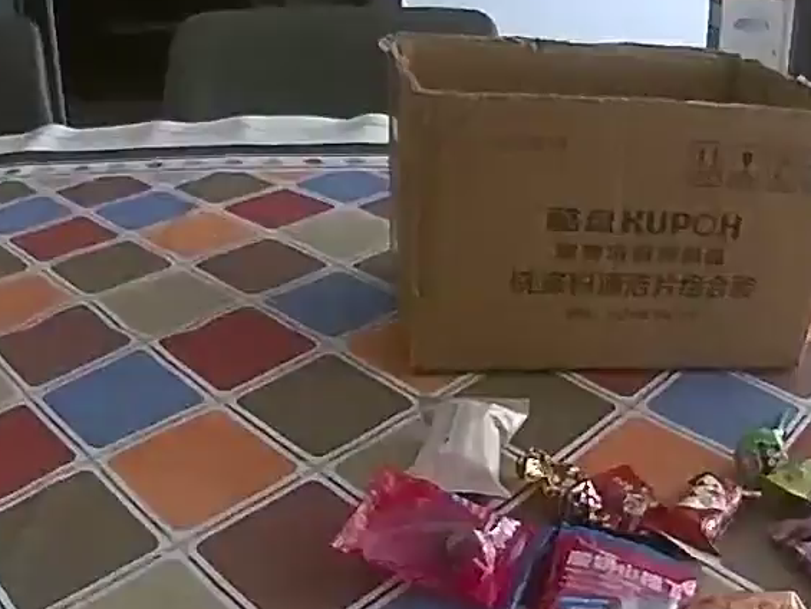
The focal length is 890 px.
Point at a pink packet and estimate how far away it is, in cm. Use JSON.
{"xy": [439, 543], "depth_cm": 31.9}
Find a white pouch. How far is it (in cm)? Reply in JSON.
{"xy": [468, 443], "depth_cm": 36.8}
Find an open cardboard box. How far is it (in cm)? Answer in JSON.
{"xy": [612, 213], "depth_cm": 40.3}
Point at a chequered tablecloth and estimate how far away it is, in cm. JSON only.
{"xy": [66, 486], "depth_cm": 39.3}
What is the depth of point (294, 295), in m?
0.546
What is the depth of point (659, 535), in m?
0.326
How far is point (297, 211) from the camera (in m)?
0.671
